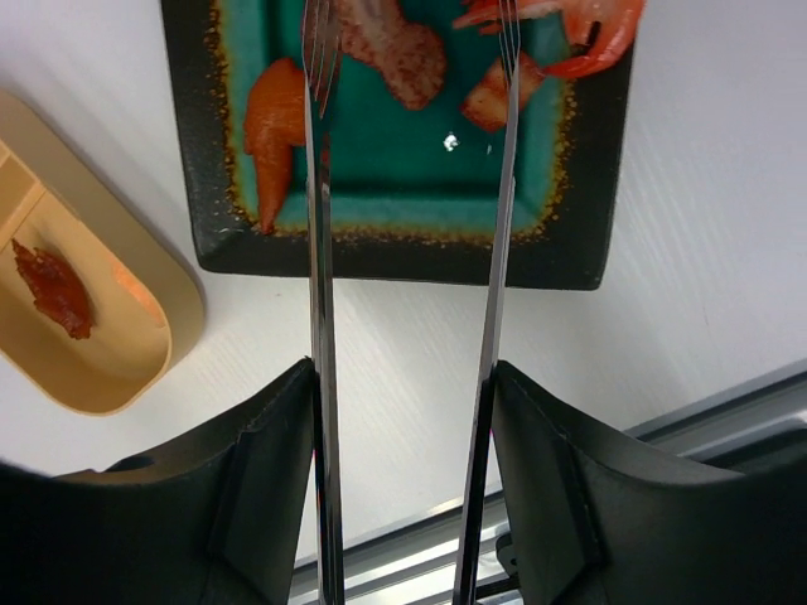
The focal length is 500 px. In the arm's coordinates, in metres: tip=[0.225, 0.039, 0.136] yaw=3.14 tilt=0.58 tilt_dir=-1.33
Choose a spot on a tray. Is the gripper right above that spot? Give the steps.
Tray: pixel (412, 201)
Where the gripper would land: (436, 285)
Gap right in the picture ≈ -0.013 m
Gap up in the picture ≈ 0.040 m
Picture right, in the arm's axes = (cos(yaw), sin(yaw)) = (cos(3.14), sin(3.14)) = (-1.000, 0.002)
Picture up, in the arm's axes = (-sin(yaw), cos(yaw)) = (-0.002, -1.000)
Move = gap right × picture right + gap up × picture up = -0.013 × (-1.000, 0.002) + 0.040 × (-0.002, -1.000) = (0.013, -0.040) m
New position = tip + move = (0.225, 0.039) + (0.013, -0.040) = (0.238, -0.001) m
Distance to move = √(0.013² + (-0.040)²) = 0.042 m
Lined up (within 0.02 m)? 0.042 ≥ 0.02, so no
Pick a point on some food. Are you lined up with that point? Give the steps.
Food: pixel (54, 284)
Where the gripper would land: (436, 285)
Gap right in the picture ≈ -0.222 m
Gap up in the picture ≈ -0.006 m
Picture right, in the arm's axes = (cos(yaw), sin(yaw)) = (cos(3.14), sin(3.14)) = (-1.000, 0.002)
Picture up, in the arm's axes = (-sin(yaw), cos(yaw)) = (-0.002, -1.000)
Move = gap right × picture right + gap up × picture up = -0.222 × (-1.000, 0.002) + (-0.006) × (-0.002, -1.000) = (0.222, 0.006) m
New position = tip + move = (0.225, 0.039) + (0.222, 0.006) = (0.447, 0.045) m
Distance to move = √(0.222² + 0.006²) = 0.222 m
Lined up (within 0.02 m)? 0.222 ≥ 0.02, so no
